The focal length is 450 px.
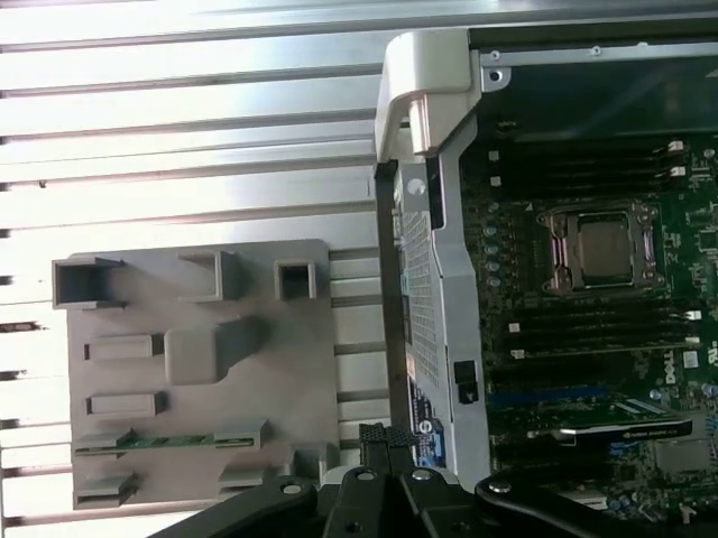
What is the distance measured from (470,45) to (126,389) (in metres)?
0.349

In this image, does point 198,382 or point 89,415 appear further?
point 89,415

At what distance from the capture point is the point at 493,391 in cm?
35.4

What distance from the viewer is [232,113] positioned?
0.378m

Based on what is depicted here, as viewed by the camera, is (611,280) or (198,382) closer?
(198,382)

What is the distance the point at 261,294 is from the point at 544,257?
0.763 feet

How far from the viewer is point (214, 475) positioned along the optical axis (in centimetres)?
35.9

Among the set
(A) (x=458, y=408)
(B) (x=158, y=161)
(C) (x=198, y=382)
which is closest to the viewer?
(A) (x=458, y=408)

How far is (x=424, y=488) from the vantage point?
0.355 ft

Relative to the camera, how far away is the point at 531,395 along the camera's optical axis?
35.3cm

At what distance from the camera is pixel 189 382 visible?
22.7 cm

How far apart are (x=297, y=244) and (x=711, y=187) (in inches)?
13.68

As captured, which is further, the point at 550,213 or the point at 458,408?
the point at 550,213

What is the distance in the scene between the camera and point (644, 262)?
0.357 metres

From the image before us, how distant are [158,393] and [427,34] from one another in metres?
0.324

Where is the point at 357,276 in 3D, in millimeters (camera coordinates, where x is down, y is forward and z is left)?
(1, 376, 0)

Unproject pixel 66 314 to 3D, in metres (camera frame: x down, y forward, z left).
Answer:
(0.032, 0.362, 0.239)

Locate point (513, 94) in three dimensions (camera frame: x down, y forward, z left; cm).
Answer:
(-10.6, 25.8, -9.1)

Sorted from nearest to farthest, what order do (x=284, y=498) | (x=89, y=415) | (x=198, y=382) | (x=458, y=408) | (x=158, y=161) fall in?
1. (x=284, y=498)
2. (x=458, y=408)
3. (x=198, y=382)
4. (x=89, y=415)
5. (x=158, y=161)

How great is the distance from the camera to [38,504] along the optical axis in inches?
14.29

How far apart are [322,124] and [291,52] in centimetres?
7.0

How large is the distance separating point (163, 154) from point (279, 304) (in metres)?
0.163

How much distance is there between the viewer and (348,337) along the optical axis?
37.3cm
